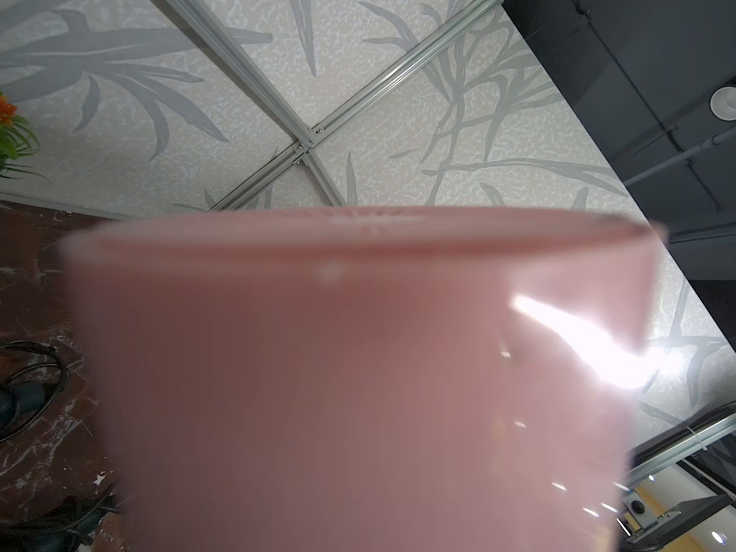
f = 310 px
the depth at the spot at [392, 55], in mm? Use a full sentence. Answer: Along the camera's viewing axis, the spot at [392, 55] is 724 millimeters out.
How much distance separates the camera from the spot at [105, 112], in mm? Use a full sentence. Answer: The distance from the camera to the spot at [105, 112] is 492 millimeters.
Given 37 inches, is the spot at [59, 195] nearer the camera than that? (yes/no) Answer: Yes
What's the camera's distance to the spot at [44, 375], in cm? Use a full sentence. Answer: The estimated depth of the spot at [44, 375] from the camera is 40.9 centimeters.
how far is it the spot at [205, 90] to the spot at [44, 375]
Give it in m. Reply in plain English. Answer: Straight-line distance, the spot at [205, 90] to the spot at [44, 375]: 0.456 meters.
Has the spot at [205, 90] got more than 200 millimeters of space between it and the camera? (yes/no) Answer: Yes
